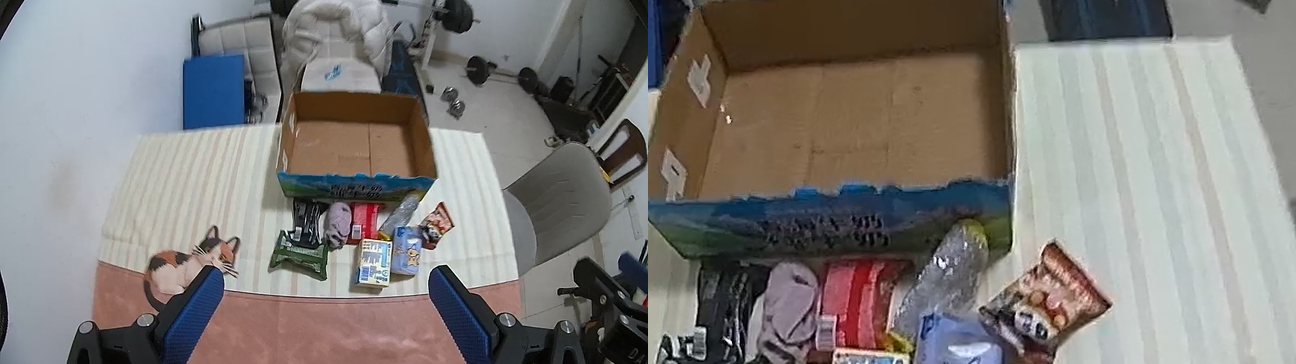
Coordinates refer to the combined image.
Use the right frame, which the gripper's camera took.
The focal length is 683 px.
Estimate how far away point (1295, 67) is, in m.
1.710
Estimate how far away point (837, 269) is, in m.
0.597
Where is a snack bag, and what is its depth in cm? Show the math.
Pixel: (1048, 303)
Endpoints: (1006, 344), (1085, 270)
Span in the image = √((1085 − 1006)² + (344 − 270)²) = 108 px
True span ≈ 9.3 cm
Distance from the camera = focal length × true span / span in the image = 683 × 9.3 / 108 = 58.8 cm
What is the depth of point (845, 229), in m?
0.582
